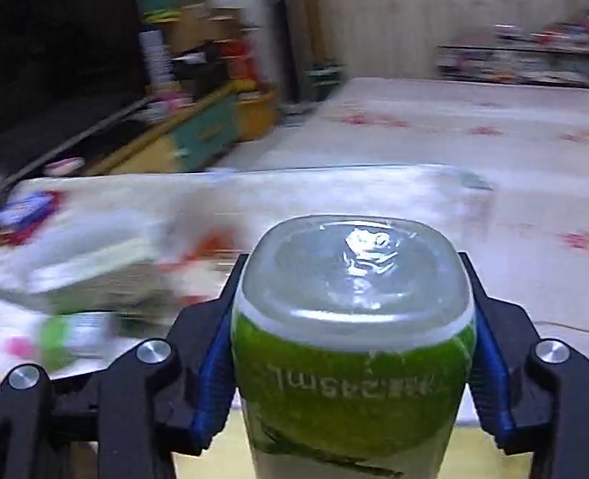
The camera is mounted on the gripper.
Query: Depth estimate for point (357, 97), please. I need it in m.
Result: 2.33 meters
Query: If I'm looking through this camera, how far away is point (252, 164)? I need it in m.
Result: 2.16 meters
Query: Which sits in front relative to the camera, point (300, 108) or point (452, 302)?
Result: Point (452, 302)
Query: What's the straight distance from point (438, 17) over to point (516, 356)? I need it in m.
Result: 2.89 meters
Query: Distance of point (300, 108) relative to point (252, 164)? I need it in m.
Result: 0.61 meters
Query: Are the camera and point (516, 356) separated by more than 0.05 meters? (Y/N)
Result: Y
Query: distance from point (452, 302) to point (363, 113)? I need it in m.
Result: 2.16 meters
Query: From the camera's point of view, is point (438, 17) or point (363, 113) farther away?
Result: Point (438, 17)
